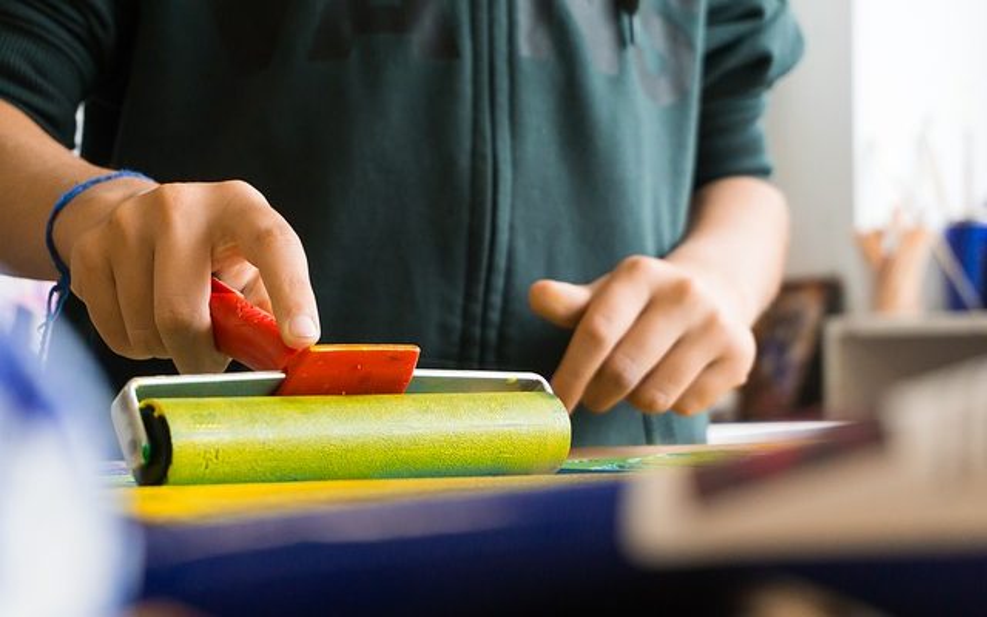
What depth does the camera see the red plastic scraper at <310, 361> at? approximately 0.686 m
